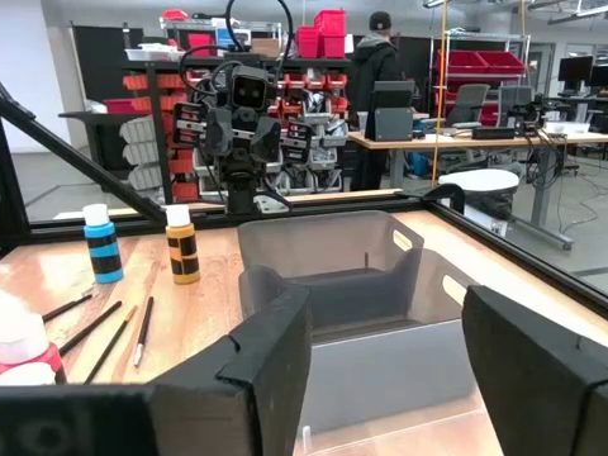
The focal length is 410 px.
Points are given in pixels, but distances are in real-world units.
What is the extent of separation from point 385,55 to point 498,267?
2085 mm

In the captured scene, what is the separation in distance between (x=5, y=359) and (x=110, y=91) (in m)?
4.023

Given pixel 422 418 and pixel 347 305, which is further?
pixel 347 305

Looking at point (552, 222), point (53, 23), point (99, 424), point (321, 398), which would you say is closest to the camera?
point (99, 424)

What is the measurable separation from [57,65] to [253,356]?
4967 millimetres

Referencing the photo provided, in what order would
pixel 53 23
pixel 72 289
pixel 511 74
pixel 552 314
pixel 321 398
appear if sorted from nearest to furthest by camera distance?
pixel 321 398 < pixel 552 314 < pixel 72 289 < pixel 511 74 < pixel 53 23

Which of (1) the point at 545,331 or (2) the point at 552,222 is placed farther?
(2) the point at 552,222

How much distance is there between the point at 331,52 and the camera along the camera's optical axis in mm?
2354

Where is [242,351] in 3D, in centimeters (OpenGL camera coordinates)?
(-1.0, -2.1, -6.9)

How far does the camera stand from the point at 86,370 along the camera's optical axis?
40.4 centimetres

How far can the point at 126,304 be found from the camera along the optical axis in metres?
0.514

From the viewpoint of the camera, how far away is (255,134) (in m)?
0.537

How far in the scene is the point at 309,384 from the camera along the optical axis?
0.288 m

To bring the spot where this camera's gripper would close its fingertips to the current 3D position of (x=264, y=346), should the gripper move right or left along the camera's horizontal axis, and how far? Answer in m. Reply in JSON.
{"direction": "left", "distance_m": 0.030}

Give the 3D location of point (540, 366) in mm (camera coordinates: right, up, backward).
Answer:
(40, -24, -65)

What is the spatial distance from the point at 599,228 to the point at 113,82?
162.40 inches

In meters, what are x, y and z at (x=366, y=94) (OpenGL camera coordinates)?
(0.374, 0.786, -2.376)

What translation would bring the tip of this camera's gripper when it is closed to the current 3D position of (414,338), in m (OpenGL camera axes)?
(0.059, -0.063, -0.187)

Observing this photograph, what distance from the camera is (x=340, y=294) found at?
428 millimetres

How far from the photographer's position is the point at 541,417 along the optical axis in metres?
0.065

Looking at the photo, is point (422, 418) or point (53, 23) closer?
point (422, 418)

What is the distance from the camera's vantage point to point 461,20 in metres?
4.061

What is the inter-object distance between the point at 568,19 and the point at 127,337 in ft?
16.759

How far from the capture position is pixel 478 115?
2939 mm

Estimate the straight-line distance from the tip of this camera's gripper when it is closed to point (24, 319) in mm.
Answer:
285

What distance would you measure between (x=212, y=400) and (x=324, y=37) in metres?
2.531

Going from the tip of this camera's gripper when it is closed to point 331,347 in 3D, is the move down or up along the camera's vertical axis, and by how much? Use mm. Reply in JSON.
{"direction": "down", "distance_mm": 63}
